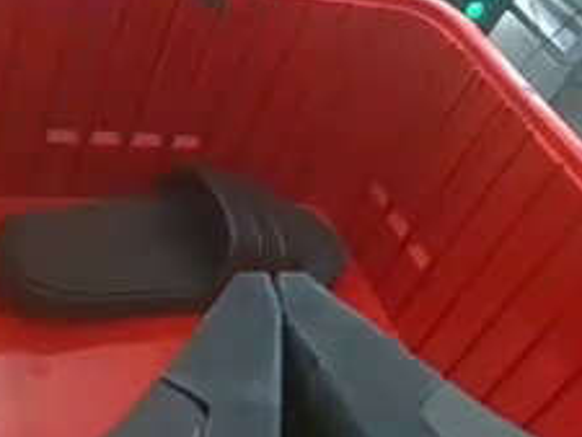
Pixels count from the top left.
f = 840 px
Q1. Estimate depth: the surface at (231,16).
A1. 56 centimetres.

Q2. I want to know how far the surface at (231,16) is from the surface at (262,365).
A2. 50 centimetres.

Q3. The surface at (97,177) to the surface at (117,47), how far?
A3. 11 centimetres.

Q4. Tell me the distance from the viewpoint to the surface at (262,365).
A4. 8 centimetres.

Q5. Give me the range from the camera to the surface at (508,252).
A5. 58 centimetres.

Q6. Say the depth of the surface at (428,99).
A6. 64 centimetres.

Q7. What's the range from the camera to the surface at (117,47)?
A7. 53 centimetres.

